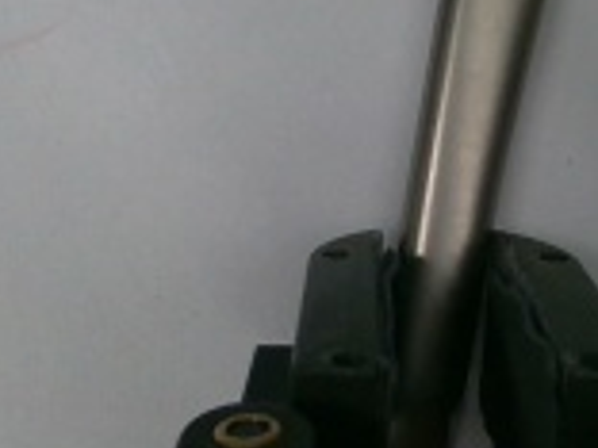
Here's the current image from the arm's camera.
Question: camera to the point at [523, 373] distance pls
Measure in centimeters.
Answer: 8

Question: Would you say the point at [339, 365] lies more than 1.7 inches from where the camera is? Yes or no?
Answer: yes

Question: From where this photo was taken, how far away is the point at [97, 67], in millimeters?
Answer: 112

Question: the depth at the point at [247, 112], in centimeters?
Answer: 11

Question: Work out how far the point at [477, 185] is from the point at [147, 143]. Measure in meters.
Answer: 0.04

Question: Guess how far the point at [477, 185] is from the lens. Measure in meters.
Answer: 0.09

